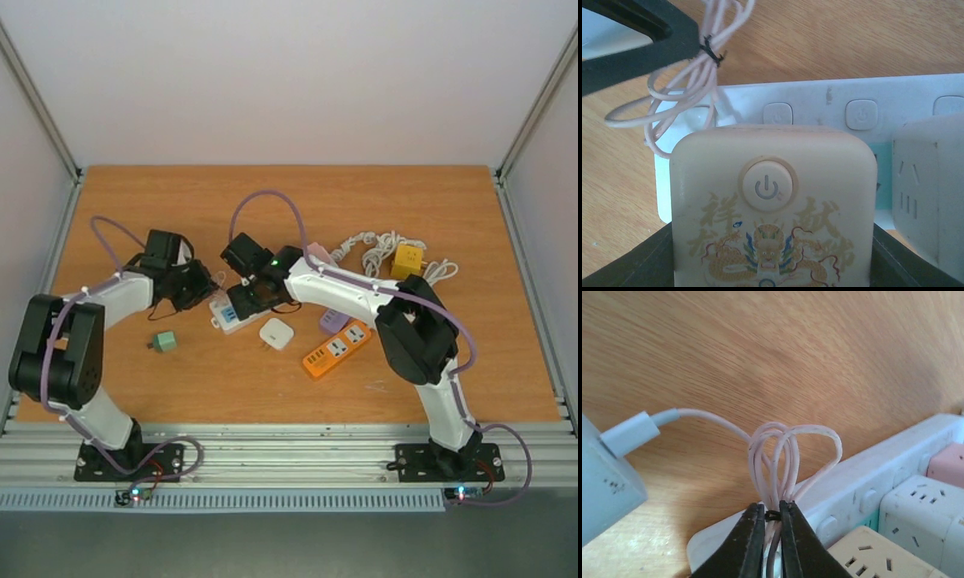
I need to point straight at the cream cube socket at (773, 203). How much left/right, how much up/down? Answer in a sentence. Getting the TCP in line with the cream cube socket at (773, 203) takes 0.0 cm right and 2.9 cm up.
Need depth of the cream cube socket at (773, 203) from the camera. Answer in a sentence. Looking through the camera, the cream cube socket at (773, 203) is about 6.4 cm away.
